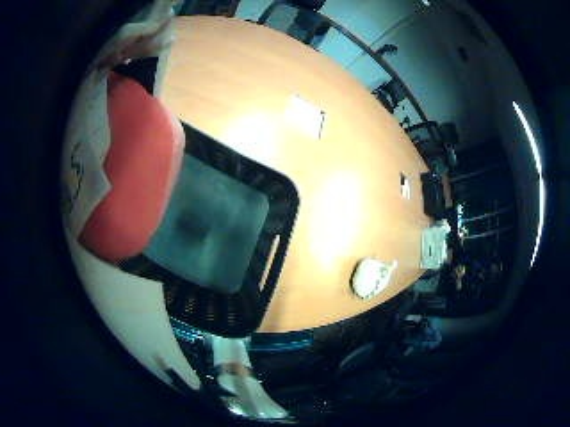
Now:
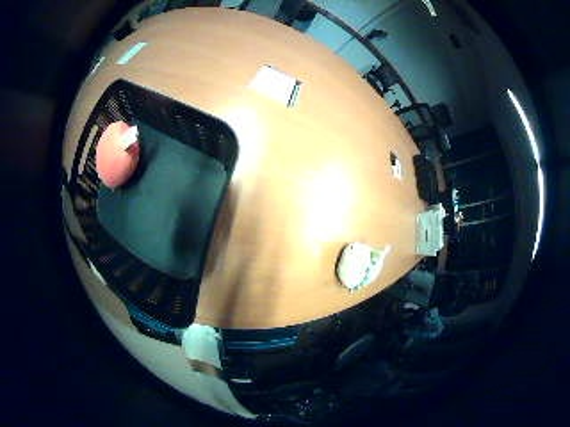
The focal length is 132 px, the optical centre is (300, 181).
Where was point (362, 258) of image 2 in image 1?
[373, 272]
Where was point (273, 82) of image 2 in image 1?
[302, 114]
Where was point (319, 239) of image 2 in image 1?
[339, 256]
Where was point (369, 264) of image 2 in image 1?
[379, 277]
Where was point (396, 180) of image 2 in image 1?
[404, 199]
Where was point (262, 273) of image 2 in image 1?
[290, 286]
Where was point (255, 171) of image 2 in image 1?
hidden
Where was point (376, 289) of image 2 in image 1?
[383, 298]
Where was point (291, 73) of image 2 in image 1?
[317, 102]
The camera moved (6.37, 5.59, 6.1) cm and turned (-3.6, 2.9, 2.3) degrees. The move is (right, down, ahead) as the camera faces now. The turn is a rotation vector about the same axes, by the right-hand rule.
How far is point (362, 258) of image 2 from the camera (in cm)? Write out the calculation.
Match in image 1: (373, 272)
Lens distortion: too large to triangulate
Estimated depth ≈ 29.7 cm
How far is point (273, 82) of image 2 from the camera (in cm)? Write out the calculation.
Match in image 1: (302, 114)
Lens distortion: too large to triangulate
Estimated depth ≈ 37.3 cm
